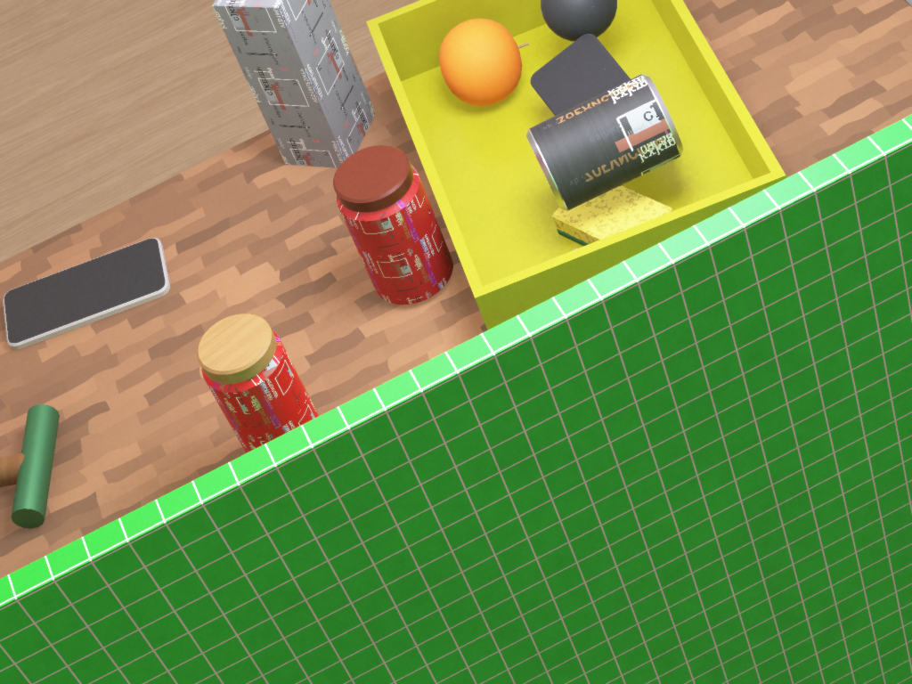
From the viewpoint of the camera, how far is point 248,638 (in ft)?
4.226

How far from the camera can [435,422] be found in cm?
122.8

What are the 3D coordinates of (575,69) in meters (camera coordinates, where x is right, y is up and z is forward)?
(0.103, 0.233, 1.761)

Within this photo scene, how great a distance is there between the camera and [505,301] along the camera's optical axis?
5.298 feet

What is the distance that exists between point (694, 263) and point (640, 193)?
51.2 centimetres

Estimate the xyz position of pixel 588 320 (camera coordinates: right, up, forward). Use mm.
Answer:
(79, 13, 1223)

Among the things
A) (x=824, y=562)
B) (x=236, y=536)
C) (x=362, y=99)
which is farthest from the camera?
(x=362, y=99)

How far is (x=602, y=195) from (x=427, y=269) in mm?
159

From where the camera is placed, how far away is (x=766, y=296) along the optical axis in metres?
1.270

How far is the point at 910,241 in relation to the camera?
129.0 cm

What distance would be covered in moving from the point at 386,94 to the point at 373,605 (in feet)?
2.350

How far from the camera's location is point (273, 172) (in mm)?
1882

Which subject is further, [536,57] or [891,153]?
[536,57]

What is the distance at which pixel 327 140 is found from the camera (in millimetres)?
1834

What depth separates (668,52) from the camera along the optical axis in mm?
1839

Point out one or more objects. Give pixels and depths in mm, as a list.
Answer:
- jar [253, 379]: 1544 mm
- can [605, 142]: 1634 mm

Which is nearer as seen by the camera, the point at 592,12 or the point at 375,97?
the point at 592,12

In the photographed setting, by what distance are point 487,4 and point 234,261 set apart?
332 mm
